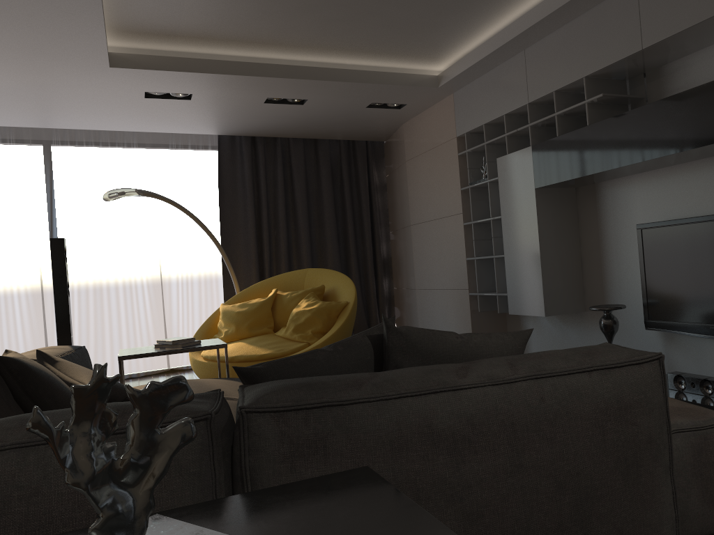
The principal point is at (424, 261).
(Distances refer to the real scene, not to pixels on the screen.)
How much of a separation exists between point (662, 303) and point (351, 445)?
304cm

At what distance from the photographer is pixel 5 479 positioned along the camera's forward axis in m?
1.14

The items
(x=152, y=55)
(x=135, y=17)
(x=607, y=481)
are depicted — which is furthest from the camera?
(x=152, y=55)

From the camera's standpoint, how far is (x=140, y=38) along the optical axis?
430 centimetres

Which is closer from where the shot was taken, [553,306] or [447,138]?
[553,306]

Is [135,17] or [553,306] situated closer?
[135,17]

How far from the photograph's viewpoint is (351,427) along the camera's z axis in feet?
4.32

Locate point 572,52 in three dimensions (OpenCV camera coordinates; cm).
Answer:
(99, -140, 410)

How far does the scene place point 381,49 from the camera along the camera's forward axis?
4869 mm

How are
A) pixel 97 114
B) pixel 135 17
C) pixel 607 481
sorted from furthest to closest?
1. pixel 97 114
2. pixel 135 17
3. pixel 607 481

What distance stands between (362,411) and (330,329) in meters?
3.69

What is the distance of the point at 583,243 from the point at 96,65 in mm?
3718

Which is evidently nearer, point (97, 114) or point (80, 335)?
point (97, 114)

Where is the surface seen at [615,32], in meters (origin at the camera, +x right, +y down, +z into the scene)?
(1.16, -1.40, 3.73)

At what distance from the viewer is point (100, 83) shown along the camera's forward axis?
462 cm

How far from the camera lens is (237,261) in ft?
22.0

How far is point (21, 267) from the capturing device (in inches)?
236

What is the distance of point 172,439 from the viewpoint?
86 cm

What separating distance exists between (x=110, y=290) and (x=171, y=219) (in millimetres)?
961

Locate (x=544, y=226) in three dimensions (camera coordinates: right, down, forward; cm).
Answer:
(90, -26, 460)

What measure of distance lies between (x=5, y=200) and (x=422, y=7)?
15.0ft

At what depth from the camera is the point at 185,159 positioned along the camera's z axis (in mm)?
6843

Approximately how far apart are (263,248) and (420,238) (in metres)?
1.80
